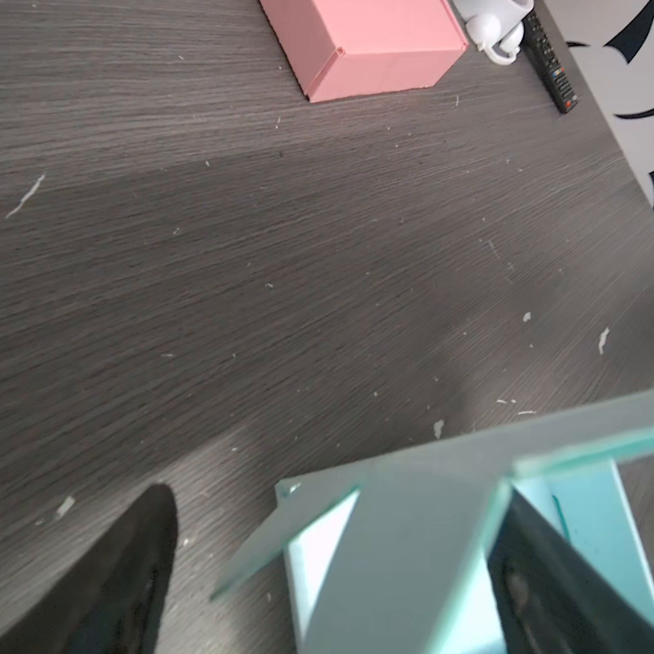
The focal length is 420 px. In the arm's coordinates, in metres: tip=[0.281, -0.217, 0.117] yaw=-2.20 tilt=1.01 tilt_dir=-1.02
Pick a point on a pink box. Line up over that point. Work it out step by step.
Pink box: at (358, 10)
Spot straight below the gripper: (194, 498)
Offset right in the image: about 0.059 m
Offset up in the image: about 0.266 m
Image right, in the arm's axes = (cos(yaw), sin(yaw)) = (cos(-2.20), sin(-2.20)) = (-0.589, -0.808)
Image up, in the arm's axes = (-sin(yaw), cos(yaw)) = (0.808, -0.589)
Move = offset right * image right + offset up * image up = 0.059 * (-0.589, -0.808) + 0.266 * (0.808, -0.589) = (0.180, -0.204) m
Goal = tip + move = (0.281, -0.217) + (0.180, -0.204) = (0.461, -0.421) m
Length of the move = sqrt(0.180^2 + (-0.204)^2) = 0.272 m
Already lined up (within 0.02 m)? 0.272 >= 0.02, so no
